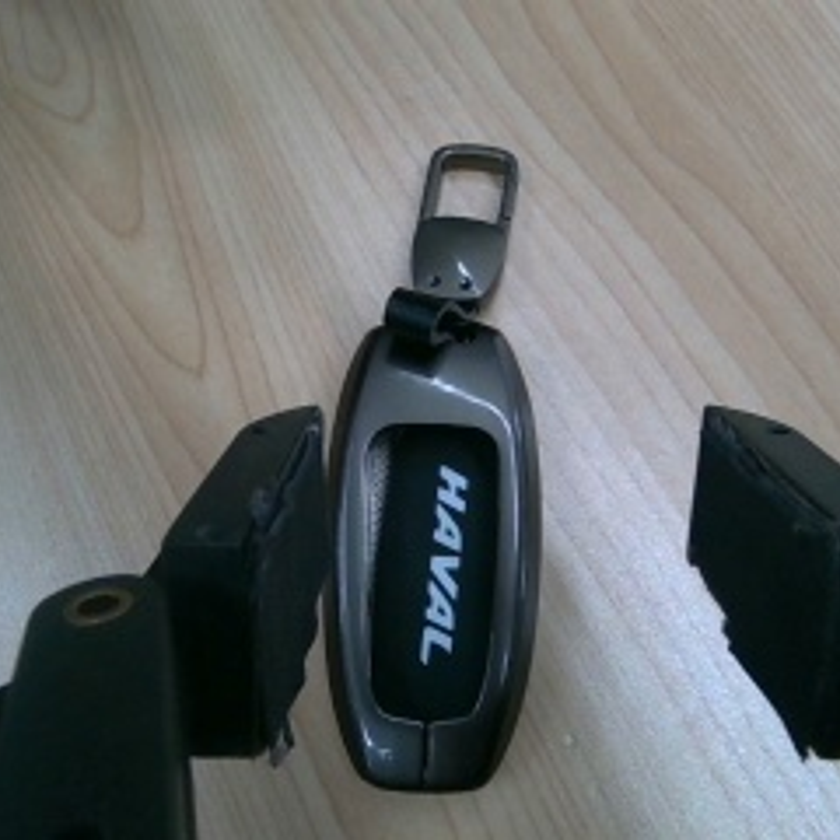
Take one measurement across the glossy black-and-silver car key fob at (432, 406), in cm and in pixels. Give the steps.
Real size: about 13.2 cm
Edge pixels: (432, 166), (432, 789)
Apparent size = 789 - 166 = 623 px
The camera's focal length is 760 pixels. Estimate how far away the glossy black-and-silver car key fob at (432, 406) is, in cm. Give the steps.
Distance = focal length * real size / apparent size = 760 * 13.2 / 623 = 16.1 cm
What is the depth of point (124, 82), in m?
0.192
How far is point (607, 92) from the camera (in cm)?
19.0
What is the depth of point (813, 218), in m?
0.180
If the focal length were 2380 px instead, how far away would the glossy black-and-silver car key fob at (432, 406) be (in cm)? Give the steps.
Distance = focal length * real size / apparent size = 2380 * 13.2 / 623 = 50.4 cm
